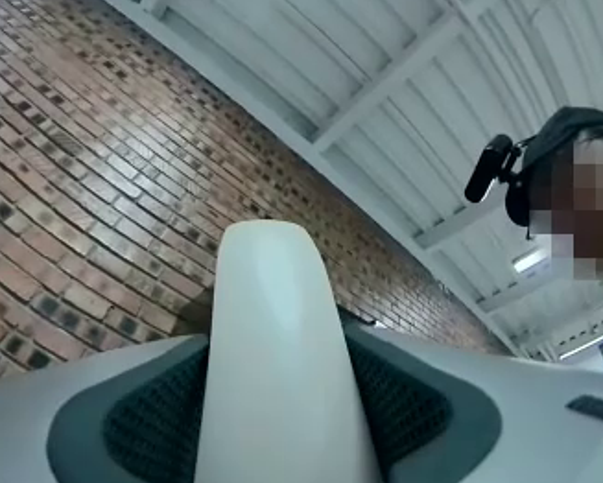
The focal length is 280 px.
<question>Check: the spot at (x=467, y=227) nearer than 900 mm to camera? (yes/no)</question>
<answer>No</answer>
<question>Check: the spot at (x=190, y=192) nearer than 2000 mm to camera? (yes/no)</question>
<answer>Yes</answer>
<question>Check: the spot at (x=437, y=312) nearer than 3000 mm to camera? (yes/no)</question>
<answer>Yes</answer>
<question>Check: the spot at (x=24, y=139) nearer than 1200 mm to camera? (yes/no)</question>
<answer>Yes</answer>
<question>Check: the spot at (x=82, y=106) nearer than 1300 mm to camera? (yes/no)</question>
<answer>Yes</answer>
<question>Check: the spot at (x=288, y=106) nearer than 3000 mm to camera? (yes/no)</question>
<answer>Yes</answer>
